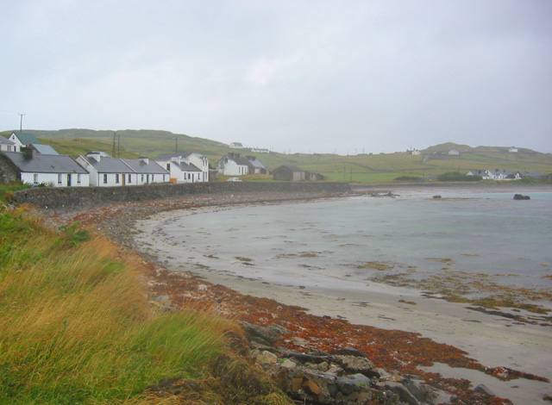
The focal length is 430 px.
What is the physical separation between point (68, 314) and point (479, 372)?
246 inches

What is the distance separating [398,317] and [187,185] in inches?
1978

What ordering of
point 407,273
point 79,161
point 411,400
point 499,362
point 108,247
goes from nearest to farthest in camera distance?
point 411,400
point 499,362
point 108,247
point 407,273
point 79,161

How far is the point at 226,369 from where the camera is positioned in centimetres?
457

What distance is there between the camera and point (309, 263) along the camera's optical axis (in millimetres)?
18641

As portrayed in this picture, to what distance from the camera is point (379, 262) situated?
19188 millimetres

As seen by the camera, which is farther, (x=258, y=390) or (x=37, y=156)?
(x=37, y=156)

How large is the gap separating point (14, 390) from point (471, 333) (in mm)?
8745

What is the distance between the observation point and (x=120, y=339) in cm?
464

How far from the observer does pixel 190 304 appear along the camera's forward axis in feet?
26.4

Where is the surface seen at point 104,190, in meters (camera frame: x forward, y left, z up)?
(42.12, 16.81, 1.23)

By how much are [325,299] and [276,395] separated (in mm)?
8112

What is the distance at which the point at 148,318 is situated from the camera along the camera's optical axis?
549 centimetres

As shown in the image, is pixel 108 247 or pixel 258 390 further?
pixel 108 247

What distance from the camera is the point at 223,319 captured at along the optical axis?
22.2 feet

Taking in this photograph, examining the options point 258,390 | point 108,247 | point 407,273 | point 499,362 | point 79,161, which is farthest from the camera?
point 79,161

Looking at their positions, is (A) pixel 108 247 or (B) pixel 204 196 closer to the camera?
(A) pixel 108 247

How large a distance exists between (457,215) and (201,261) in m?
33.5

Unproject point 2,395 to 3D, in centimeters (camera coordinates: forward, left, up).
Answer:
(339, 217, -153)

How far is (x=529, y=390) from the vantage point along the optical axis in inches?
255

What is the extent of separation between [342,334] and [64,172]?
4277cm

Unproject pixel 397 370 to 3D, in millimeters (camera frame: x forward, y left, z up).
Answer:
(6723, -1899, -2642)

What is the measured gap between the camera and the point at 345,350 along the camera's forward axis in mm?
6586
